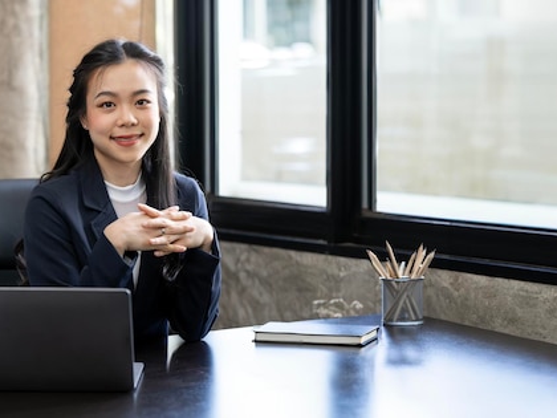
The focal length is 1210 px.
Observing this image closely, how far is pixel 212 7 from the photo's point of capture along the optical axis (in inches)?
150

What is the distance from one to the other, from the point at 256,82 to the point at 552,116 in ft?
3.87

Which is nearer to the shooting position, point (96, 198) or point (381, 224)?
point (96, 198)

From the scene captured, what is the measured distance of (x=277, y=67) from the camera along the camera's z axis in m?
3.56

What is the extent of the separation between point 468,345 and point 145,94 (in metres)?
0.80

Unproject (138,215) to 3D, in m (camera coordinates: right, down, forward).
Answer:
(-0.26, 0.01, 2.21)

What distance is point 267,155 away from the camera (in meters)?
3.65

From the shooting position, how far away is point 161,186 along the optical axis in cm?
244

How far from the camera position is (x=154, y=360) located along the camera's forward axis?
2.09 m

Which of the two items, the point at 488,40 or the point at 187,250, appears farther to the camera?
the point at 488,40

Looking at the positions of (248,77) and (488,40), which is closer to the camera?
(488,40)

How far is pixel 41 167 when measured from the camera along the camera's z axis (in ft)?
12.8

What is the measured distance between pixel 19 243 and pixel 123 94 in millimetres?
403

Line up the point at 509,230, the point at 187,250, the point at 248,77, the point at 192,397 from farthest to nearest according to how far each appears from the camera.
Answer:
the point at 248,77 → the point at 509,230 → the point at 187,250 → the point at 192,397

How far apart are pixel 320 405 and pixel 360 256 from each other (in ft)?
4.45

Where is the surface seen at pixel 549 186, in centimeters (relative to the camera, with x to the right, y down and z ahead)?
(61, -5, 275)

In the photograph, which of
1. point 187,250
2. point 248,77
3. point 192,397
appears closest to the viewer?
point 192,397

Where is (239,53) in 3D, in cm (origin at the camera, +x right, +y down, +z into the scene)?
(-12, -48, 374)

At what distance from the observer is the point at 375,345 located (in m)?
2.24

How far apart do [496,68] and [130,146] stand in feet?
3.16

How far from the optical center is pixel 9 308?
180 centimetres

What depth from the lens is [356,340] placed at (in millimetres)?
2222

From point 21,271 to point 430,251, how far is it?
1.00 m
